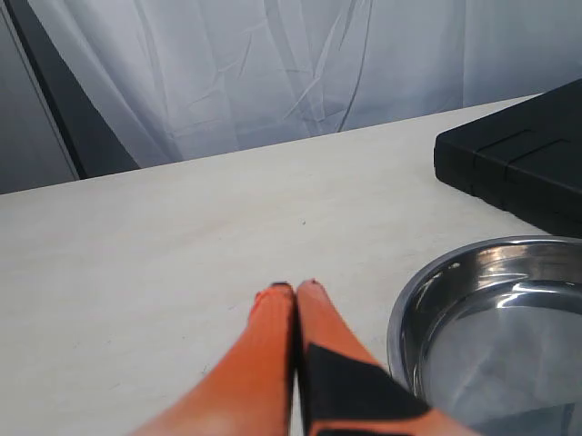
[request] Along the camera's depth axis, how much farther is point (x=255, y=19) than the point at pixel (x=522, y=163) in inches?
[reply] The camera's distance to point (x=255, y=19) is greater than its distance to the point at pixel (x=522, y=163) by 10.8 in.
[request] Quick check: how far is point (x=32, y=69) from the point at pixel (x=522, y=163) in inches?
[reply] The segment joining point (x=32, y=69) and the point at pixel (x=522, y=163) has a length of 29.0 in.
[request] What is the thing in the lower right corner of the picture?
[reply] A shiny metal bowl or pan
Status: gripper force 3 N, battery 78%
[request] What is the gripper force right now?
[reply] The gripper force is 3 N.
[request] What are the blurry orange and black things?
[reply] They look like the fingers of the gripper.
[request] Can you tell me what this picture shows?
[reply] A pale tabletop holds a shiny metal bowl or pan and a black blocky object, with orange and black gripper fingers in the foreground and a light grey sheet behind.
